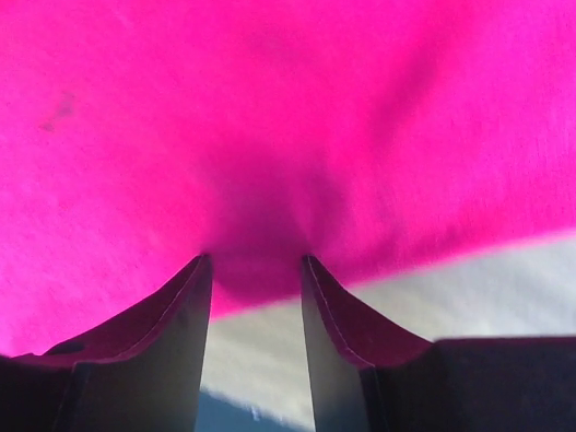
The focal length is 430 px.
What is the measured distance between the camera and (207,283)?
0.136 metres

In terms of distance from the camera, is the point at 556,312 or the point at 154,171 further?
the point at 556,312

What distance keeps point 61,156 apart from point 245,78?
66 mm

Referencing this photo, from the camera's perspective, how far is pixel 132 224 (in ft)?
0.491

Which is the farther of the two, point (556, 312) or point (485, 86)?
point (556, 312)

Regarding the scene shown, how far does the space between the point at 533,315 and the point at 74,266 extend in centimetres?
17.9

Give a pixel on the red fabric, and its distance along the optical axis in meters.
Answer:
(246, 86), 0.121 meters

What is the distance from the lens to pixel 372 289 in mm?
162

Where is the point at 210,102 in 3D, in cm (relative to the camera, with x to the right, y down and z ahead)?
(-2.3, -3.3, 12.4)

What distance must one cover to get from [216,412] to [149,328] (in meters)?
0.162

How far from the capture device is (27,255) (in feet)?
0.518

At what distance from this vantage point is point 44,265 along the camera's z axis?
6.32 inches

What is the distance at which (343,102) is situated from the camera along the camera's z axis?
12.4cm

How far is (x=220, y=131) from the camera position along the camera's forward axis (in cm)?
12.9

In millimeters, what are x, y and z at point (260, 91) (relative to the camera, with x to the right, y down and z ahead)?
(-8, -35, 121)

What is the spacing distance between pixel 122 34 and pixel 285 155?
57 millimetres

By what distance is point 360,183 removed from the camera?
0.138 metres

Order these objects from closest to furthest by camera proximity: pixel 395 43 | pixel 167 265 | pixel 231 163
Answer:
pixel 395 43
pixel 231 163
pixel 167 265
